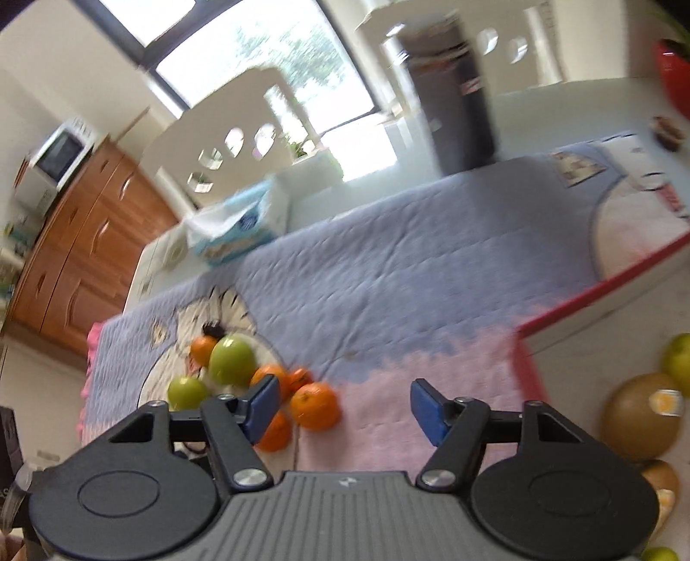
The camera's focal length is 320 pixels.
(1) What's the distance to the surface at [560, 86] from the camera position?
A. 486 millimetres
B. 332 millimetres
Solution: B
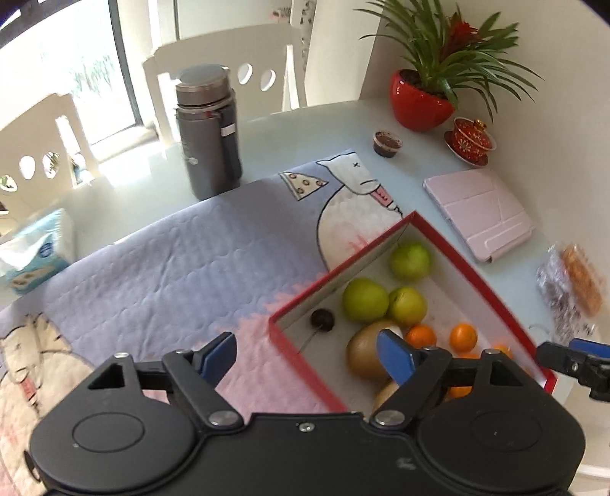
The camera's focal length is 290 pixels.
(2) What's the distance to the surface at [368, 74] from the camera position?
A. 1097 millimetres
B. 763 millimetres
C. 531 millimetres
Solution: C
